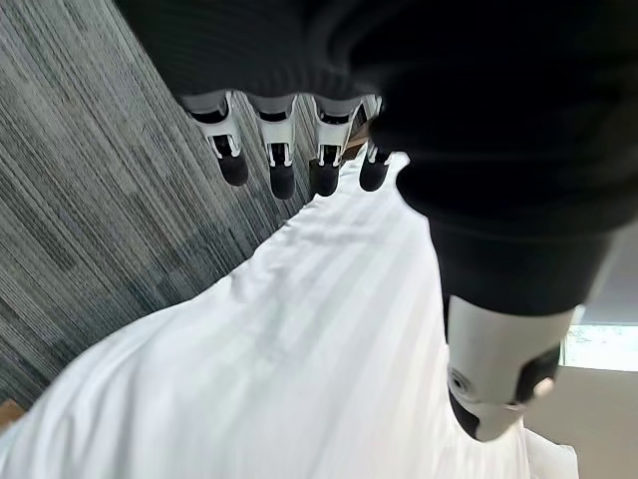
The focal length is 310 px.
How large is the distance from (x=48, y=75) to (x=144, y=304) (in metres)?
0.410

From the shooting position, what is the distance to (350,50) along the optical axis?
55mm

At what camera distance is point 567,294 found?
6.4 cm

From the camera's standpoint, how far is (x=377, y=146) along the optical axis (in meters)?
0.070

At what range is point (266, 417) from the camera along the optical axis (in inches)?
9.23

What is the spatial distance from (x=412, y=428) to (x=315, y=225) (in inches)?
12.36

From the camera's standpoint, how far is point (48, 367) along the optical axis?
1.571 ft

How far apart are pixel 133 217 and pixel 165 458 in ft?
1.685

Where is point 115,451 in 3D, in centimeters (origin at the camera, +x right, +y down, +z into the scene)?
(-14.2, 13.2, 21.2)

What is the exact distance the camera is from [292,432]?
0.228 metres

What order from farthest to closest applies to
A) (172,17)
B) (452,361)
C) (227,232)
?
1. (227,232)
2. (452,361)
3. (172,17)

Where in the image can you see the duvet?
(300, 379)

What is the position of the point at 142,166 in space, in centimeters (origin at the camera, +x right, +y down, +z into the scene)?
(-35.9, -17.9, 61.6)

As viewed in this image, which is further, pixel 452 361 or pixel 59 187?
pixel 59 187

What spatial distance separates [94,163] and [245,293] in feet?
1.368

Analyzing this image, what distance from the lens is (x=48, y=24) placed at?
493 mm

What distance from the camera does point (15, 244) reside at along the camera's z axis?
455 millimetres

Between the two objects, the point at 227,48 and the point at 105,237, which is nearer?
the point at 227,48
